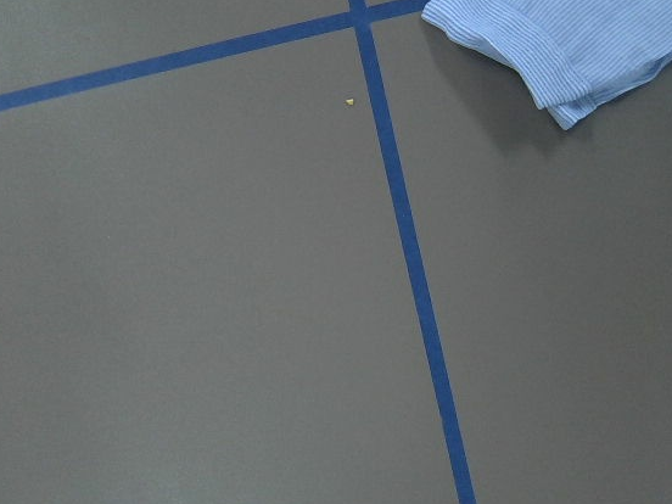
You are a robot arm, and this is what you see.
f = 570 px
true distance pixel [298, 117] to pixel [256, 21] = 0.065 metres
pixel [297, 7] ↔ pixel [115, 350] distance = 0.242 metres
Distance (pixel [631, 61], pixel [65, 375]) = 0.395 metres
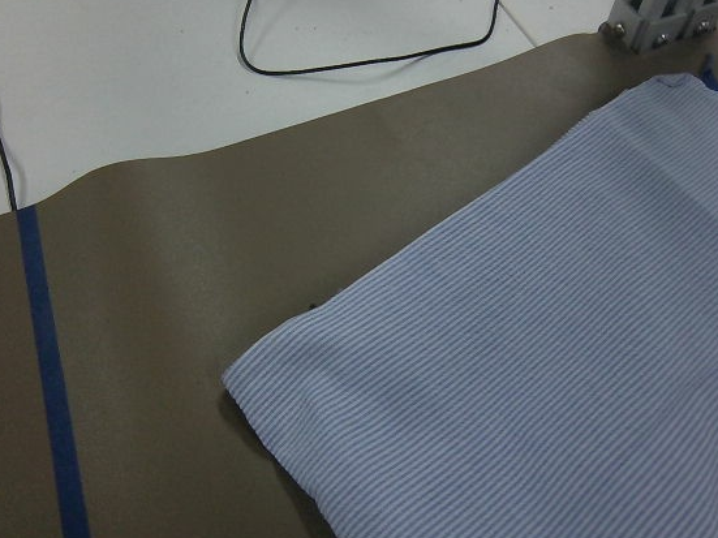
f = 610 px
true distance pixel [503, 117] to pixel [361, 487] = 0.224 metres
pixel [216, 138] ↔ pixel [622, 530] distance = 0.396 metres
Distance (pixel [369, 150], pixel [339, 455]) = 0.172 metres
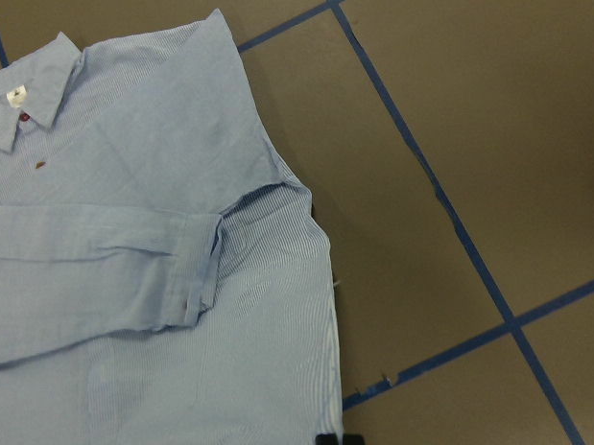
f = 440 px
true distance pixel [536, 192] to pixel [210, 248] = 0.336 metres
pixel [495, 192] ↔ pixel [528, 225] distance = 0.045 metres
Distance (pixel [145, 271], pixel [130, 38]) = 0.288 metres
